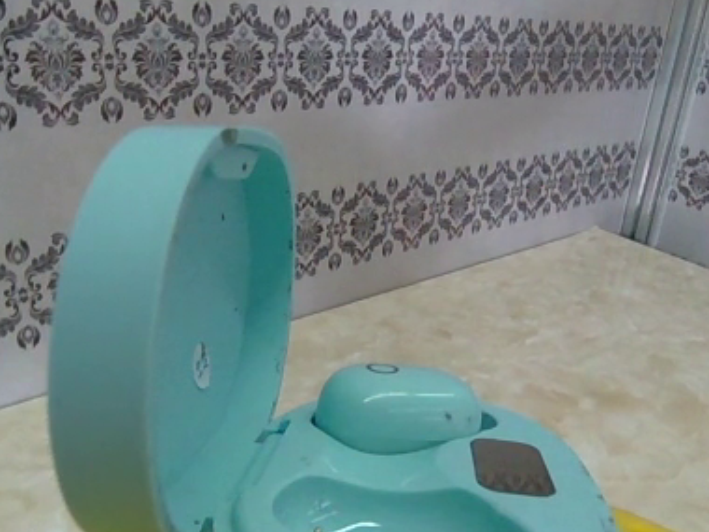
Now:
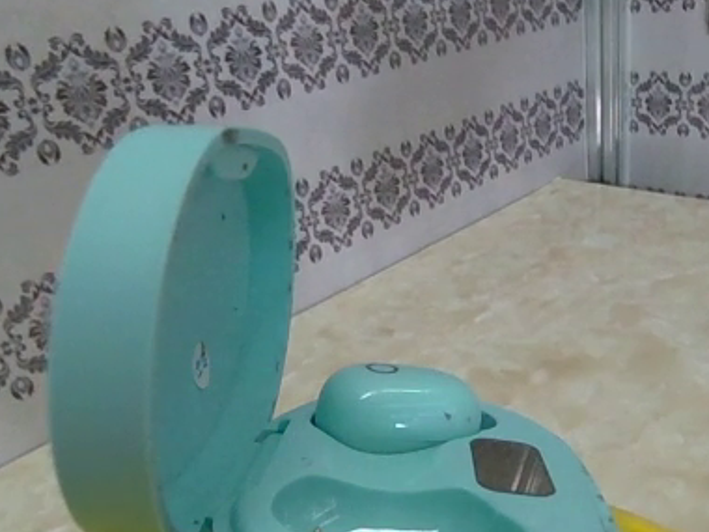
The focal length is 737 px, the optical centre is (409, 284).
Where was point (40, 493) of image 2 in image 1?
hidden
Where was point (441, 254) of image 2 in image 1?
[490, 274]
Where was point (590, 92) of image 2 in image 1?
[641, 155]
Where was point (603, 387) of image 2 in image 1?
[644, 424]
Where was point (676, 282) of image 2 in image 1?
[706, 346]
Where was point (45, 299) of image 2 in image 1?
hidden
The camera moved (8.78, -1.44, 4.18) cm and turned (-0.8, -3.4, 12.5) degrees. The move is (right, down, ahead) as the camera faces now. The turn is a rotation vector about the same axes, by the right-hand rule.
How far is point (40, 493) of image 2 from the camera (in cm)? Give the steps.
In image 1: hidden, so can't triangulate
Estimated depth ≈ 42.2 cm
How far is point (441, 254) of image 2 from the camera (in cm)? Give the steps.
In image 1: (490, 274)
Lens distortion: small
With the camera's turn undone = (490, 274) rotated by (0.8, 3.4, -12.5) degrees = (529, 241)
Parallax in x = 529 - 441 = 88 px
Pixels from centre = 529 - 409 = 120 px
Depth = (focal length · move right - pixels from centre · move ahead) / parallax = (737 · 8.78 - 120 · 4.18) / 88 = (6470.86 - 501.6) / 88 = 5969.26 / 88 = 67.8 cm
